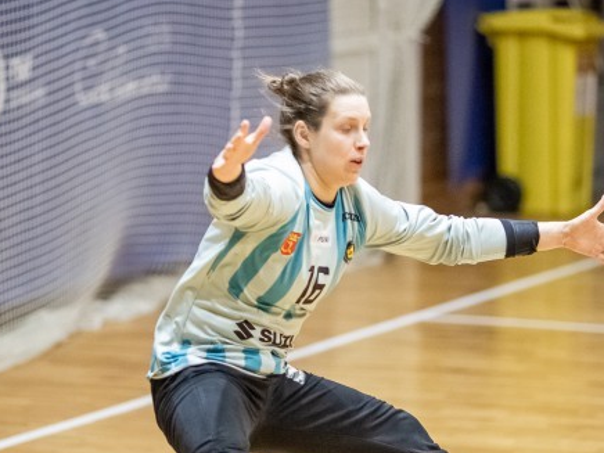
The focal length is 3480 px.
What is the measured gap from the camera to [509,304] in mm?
19449

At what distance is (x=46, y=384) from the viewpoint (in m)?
15.6

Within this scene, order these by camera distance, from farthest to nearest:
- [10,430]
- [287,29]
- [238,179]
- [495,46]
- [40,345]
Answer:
[495,46]
[287,29]
[40,345]
[10,430]
[238,179]

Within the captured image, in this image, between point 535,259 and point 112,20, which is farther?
point 535,259

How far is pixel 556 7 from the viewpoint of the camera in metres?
27.4

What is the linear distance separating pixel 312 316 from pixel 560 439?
488 centimetres

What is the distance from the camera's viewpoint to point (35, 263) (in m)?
17.6

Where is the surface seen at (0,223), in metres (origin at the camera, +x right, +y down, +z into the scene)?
(-1.48, -0.01, 17.16)

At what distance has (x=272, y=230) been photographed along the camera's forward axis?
837 centimetres

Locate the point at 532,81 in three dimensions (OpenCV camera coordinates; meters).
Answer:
(1.68, -1.06, 25.41)

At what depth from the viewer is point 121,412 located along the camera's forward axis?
14.7 m

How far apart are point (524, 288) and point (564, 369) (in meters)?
4.11

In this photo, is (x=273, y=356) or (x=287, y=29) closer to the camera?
(x=273, y=356)

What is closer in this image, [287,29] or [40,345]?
[40,345]

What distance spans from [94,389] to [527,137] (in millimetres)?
10611

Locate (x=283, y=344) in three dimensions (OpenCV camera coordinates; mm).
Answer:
(-47, 296, 8748)

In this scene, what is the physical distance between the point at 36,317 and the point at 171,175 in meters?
2.78

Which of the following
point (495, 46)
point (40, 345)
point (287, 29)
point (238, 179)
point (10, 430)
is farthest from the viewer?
point (495, 46)

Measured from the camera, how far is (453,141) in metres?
26.6

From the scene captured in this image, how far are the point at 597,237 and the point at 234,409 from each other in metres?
1.24

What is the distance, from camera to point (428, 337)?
17692 millimetres

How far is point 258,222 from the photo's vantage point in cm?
822

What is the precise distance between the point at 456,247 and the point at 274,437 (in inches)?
28.9
